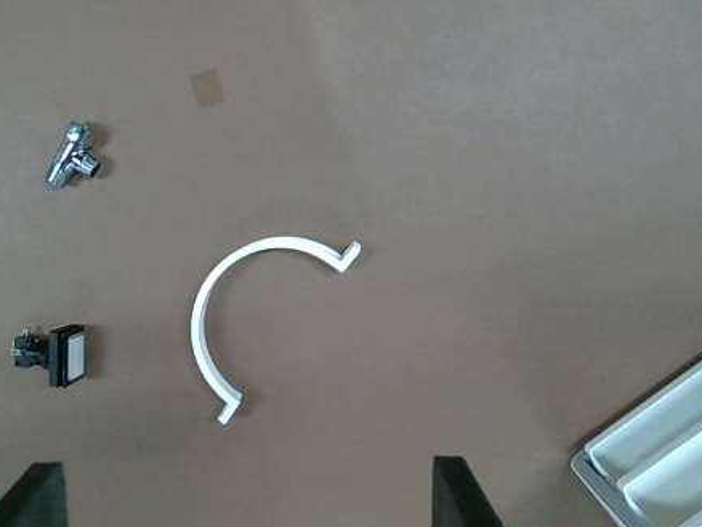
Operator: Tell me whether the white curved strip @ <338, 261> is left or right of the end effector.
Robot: Right
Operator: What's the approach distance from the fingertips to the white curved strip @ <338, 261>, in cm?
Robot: About 37.3 centimeters
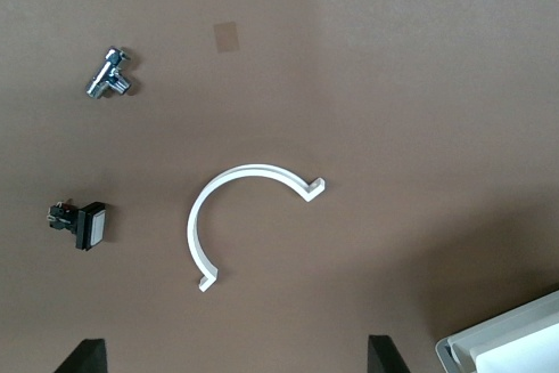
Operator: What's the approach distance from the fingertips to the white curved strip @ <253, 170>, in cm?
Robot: About 34.2 centimeters
